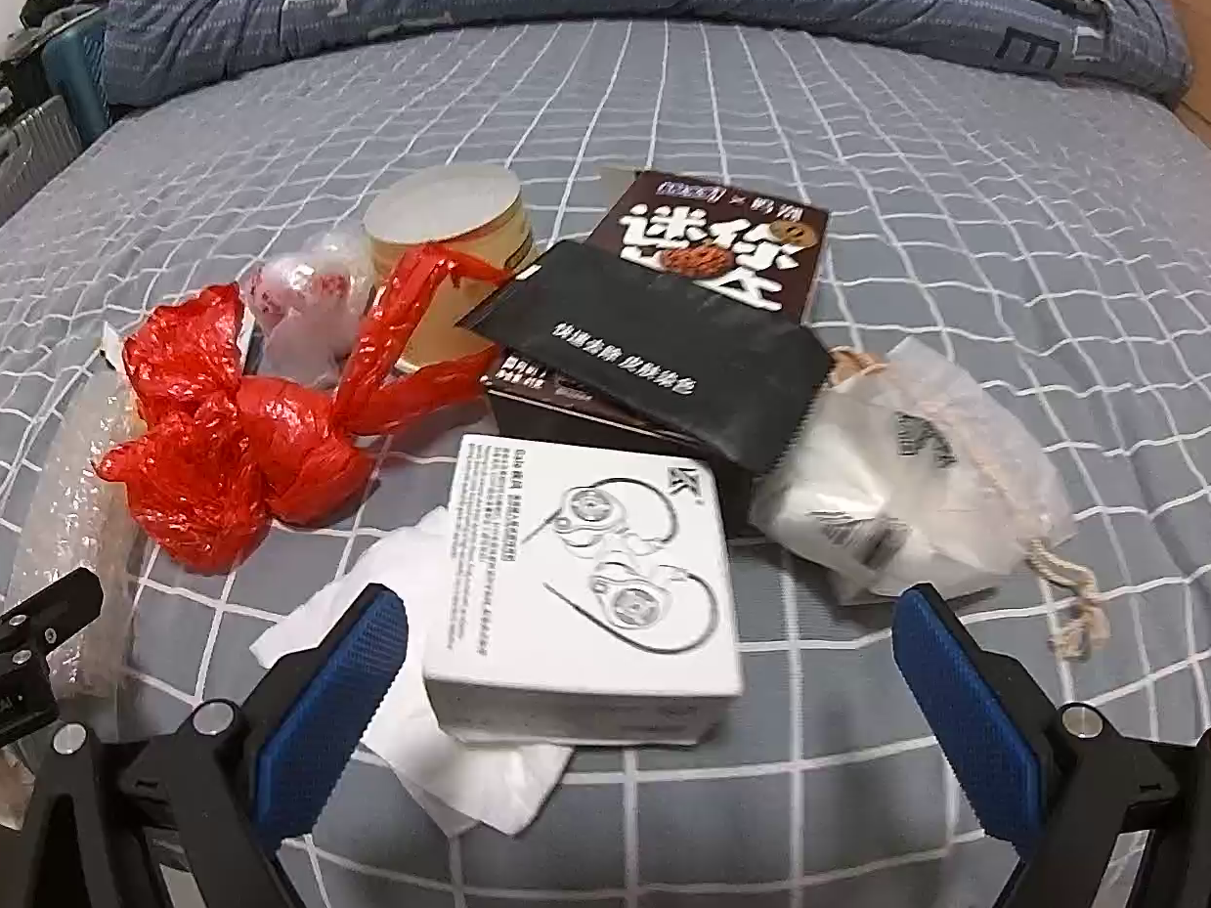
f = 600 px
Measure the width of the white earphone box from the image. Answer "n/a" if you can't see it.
That'd be about 6.7 cm.

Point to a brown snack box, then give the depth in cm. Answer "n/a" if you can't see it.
(730, 242), 23.0 cm

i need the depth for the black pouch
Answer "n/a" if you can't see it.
Roughly 17.9 cm.

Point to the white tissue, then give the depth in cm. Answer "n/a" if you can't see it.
(465, 756), 13.8 cm

